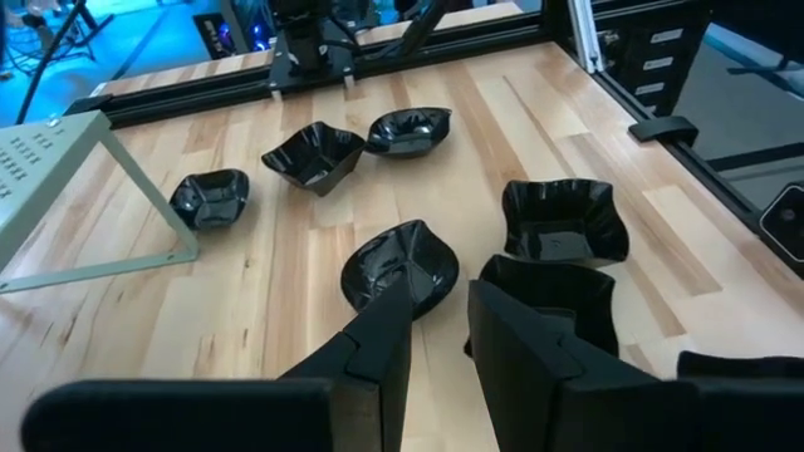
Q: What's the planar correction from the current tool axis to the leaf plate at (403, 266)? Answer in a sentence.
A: To line the gripper up with the leaf plate at (403, 266) in its own frame, it should move 12 mm left and 83 mm down.
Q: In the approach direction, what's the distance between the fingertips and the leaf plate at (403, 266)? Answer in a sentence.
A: The leaf plate lies ahead of the gripper tips, along the gripper axis, by 198 mm.
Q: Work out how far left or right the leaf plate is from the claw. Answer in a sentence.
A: In the left-right direction, the leaf plate is displaced from the claw by 12 mm left.
